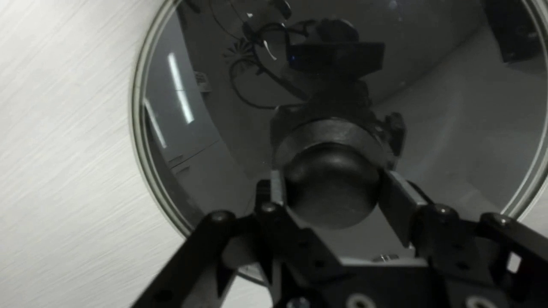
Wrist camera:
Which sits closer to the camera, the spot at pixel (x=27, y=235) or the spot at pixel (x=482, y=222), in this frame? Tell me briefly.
The spot at pixel (x=482, y=222) is closer.
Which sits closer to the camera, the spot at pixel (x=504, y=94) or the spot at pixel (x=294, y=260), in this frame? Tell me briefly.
The spot at pixel (x=294, y=260) is closer.
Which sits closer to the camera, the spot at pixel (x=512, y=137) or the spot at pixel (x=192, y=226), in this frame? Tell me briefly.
The spot at pixel (x=192, y=226) is closer.
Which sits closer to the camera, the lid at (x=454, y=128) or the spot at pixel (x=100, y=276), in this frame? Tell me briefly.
The lid at (x=454, y=128) is closer.
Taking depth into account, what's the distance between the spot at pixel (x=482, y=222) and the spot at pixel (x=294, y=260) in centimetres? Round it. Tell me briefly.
~8 cm
